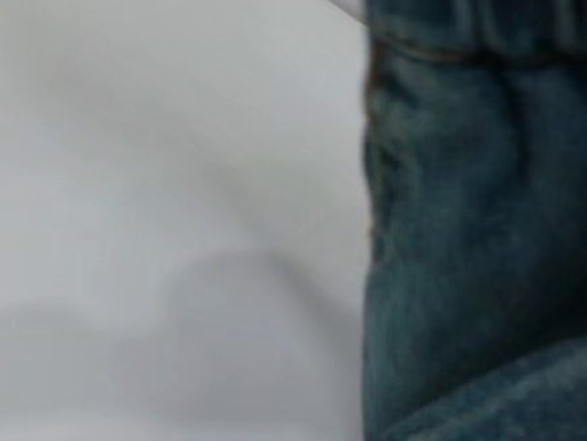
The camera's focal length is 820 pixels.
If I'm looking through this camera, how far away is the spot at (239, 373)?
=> Approximately 0.327 metres.
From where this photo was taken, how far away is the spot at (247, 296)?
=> Looks like 0.364 metres.
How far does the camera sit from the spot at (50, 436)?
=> It's 0.300 metres away.
